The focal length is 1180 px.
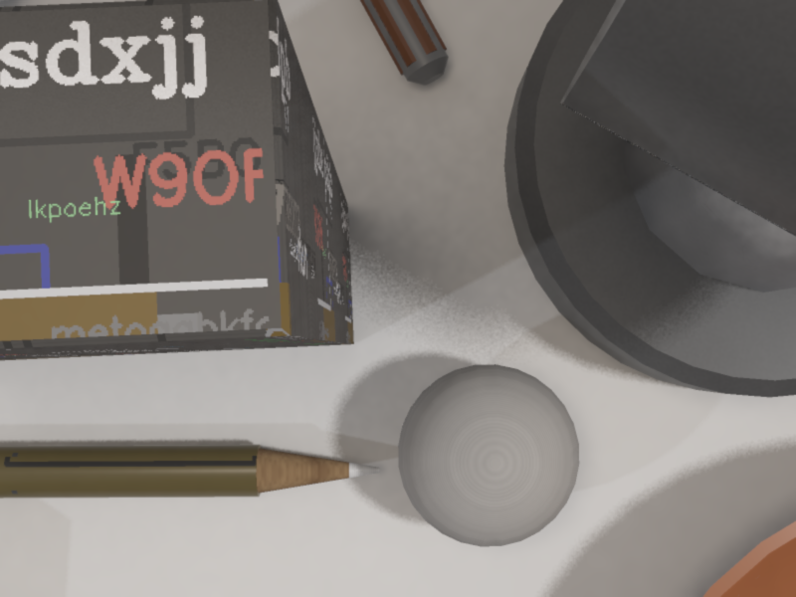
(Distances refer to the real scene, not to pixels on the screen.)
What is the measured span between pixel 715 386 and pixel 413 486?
0.07m

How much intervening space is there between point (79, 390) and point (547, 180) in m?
0.13

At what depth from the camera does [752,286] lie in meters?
0.26

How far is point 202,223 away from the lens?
122 mm

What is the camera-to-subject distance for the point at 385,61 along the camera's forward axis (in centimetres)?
30.5

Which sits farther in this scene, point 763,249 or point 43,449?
point 43,449

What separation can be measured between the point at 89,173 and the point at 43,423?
193 mm

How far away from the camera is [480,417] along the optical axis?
0.26 metres

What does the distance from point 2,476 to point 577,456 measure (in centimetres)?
13.9

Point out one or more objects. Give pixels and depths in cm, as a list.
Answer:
- ball (489, 455): 25.8 cm

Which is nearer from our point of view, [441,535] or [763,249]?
[763,249]

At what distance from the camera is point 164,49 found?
0.403 feet

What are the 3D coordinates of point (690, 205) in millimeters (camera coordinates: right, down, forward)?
(57, -18, 230)

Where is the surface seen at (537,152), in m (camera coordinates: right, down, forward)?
(0.032, -0.033, 0.269)

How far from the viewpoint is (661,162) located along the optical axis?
0.778 feet

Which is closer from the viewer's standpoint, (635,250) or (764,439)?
(635,250)

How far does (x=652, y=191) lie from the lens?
0.25 meters

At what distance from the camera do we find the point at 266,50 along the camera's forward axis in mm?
123
